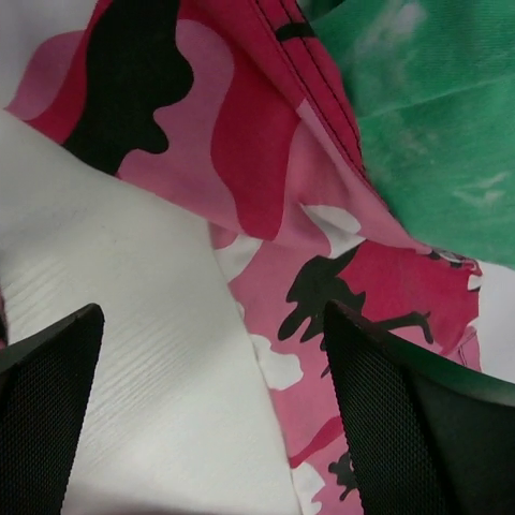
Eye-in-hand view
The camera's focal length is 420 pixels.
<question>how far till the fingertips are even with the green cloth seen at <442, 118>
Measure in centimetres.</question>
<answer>5.5 cm</answer>
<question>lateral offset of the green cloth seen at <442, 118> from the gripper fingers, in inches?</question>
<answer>3.4 in to the right</answer>
